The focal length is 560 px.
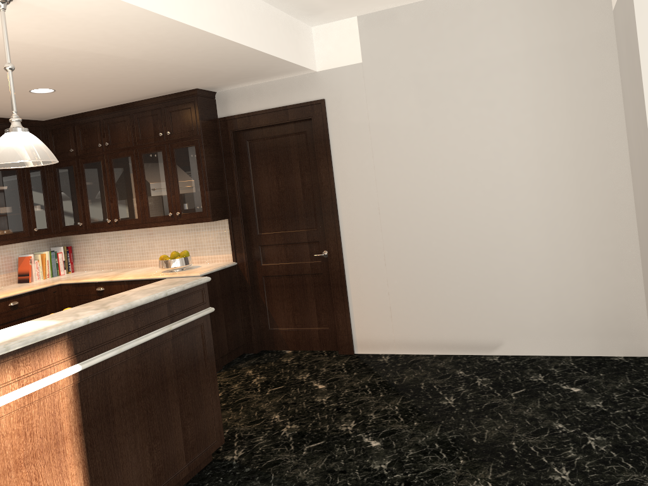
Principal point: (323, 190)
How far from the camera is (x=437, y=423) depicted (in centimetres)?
348

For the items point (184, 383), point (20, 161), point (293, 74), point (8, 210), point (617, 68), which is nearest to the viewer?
point (20, 161)

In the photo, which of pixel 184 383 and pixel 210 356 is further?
pixel 210 356

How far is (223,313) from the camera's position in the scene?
17.2 feet

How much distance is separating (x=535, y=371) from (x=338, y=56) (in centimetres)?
305

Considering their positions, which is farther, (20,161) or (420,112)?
(420,112)

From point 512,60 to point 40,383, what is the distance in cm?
388

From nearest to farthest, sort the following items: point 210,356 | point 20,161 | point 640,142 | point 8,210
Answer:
1. point 20,161
2. point 210,356
3. point 640,142
4. point 8,210

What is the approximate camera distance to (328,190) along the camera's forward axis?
5090 mm

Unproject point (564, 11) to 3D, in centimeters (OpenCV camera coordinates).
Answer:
(184, -137, 428)

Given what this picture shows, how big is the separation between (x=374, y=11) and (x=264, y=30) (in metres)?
1.14

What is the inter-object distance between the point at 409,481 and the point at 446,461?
0.28 m

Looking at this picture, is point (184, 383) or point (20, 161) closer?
point (20, 161)

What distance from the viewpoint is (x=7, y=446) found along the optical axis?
6.88 feet

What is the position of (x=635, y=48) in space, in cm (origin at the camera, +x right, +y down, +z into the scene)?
(185, -84, 331)

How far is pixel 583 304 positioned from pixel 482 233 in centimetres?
92

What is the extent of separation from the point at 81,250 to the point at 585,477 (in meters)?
5.41

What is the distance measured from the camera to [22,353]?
7.16ft

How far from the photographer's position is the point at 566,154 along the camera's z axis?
14.2ft

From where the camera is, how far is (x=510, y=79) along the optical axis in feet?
14.6

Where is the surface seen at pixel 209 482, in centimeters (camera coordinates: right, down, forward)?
(-63, 161, 308)

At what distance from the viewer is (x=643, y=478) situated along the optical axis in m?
2.65

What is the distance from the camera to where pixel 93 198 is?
5.79 metres
